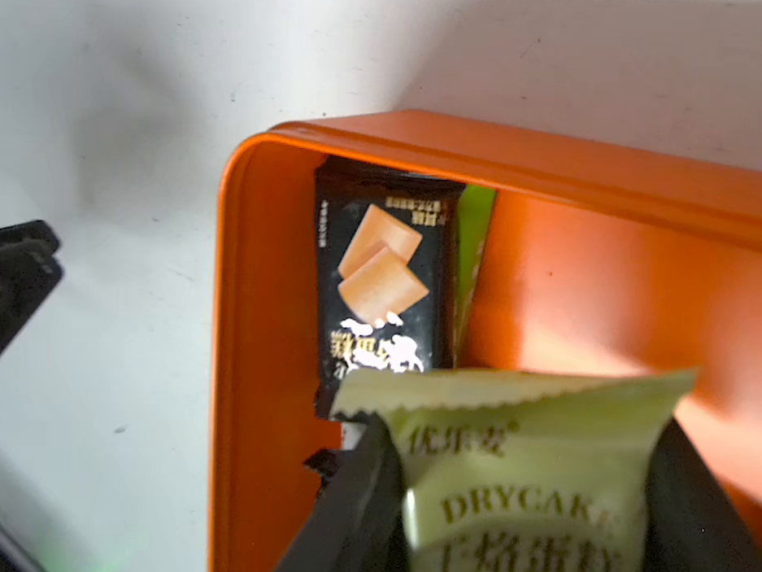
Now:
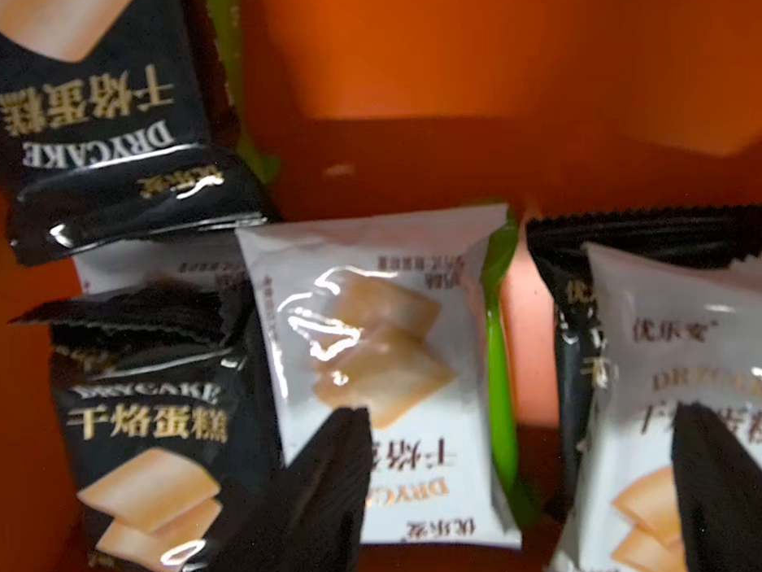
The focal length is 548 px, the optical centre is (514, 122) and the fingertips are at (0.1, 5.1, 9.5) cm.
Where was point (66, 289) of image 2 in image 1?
[332, 431]
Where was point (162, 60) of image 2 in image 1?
[420, 339]
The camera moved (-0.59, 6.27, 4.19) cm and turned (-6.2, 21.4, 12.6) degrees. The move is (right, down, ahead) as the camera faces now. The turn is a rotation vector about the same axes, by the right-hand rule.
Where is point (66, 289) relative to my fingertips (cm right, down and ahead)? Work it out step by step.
Match in image 1: (332, 431)
Lens distortion: small, but non-square pixels can throw off triangulation
Estimated depth: about 12.2 cm
Right of the camera: about -10.0 cm
Down from the camera: about 3.5 cm
From the fingertips = (right, down, depth) - fingertips = (-10.0, 3.5, 12.2) - (0.1, 5.1, 9.5) = (-10.1, -1.6, 2.7) cm
If I closed now, would that point be between the fingertips? no
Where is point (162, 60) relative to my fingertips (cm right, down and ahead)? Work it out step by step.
Match in image 1: (420, 339)
Lens distortion: small, but non-square pixels can throw off triangulation
Estimated depth: about 9.9 cm
Right of the camera = (x - centre x) * depth / focal length = (162 - 514) * 9.9 / 548 = -6.4 cm
Down from the camera = (y - centre y) * depth / focal length = (60 - 122) * 9.9 / 548 = -1.1 cm
From the fingertips = (right, down, depth) - fingertips = (-6.4, -1.1, 9.9) - (0.1, 5.1, 9.5) = (-6.5, -6.2, 0.4) cm
If I closed now, would that point be between the fingertips? no
